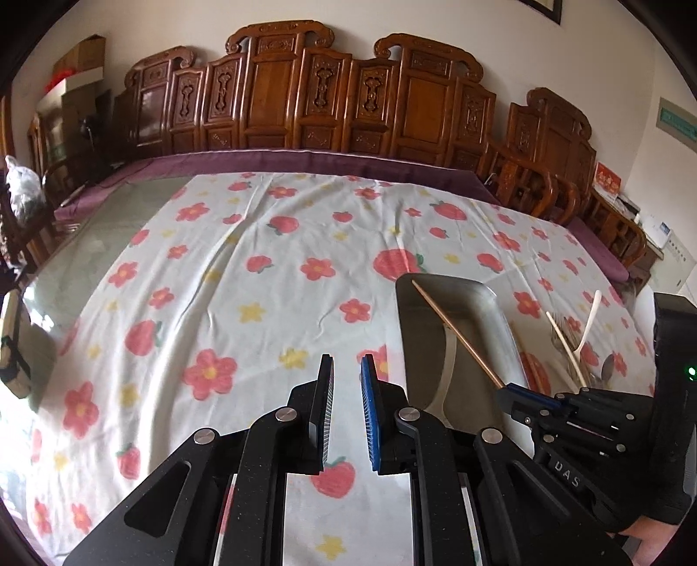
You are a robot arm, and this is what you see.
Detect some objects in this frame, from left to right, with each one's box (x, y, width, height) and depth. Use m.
floral tablecloth: [27, 173, 628, 393], 0.294 m
carved wooden sofa: [110, 20, 449, 196], 0.898 m
metal tray: [396, 274, 136, 177], 0.231 m

